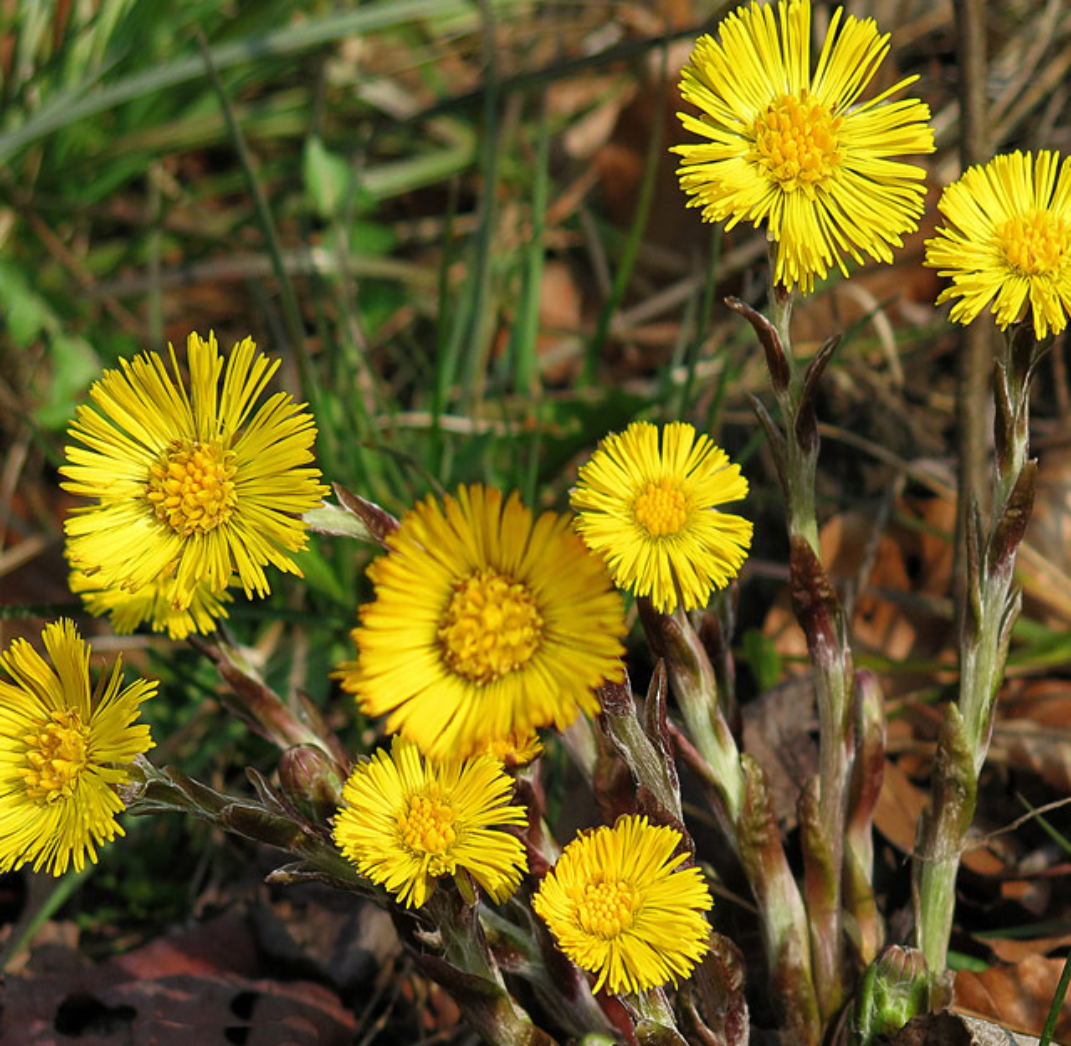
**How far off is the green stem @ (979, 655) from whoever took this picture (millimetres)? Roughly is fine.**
Roughly 184 millimetres from the viewpoint.

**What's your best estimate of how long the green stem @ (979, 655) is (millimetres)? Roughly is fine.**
My estimate is 68 millimetres.

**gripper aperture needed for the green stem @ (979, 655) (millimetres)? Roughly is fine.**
Probably around 4 millimetres.

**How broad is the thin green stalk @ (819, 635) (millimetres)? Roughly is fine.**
I'd put it at 4 millimetres.

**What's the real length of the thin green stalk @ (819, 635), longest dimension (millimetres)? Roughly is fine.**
Around 79 millimetres long.

